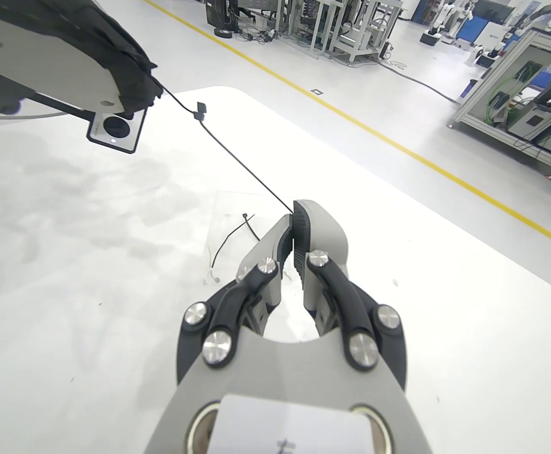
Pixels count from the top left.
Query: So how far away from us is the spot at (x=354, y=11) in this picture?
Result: 294.3 cm.
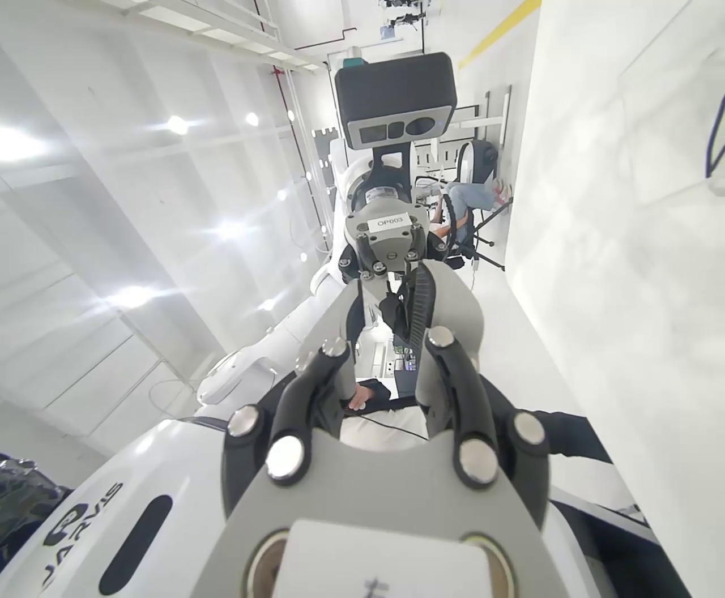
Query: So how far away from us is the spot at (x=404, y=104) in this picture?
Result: 13.7 cm.
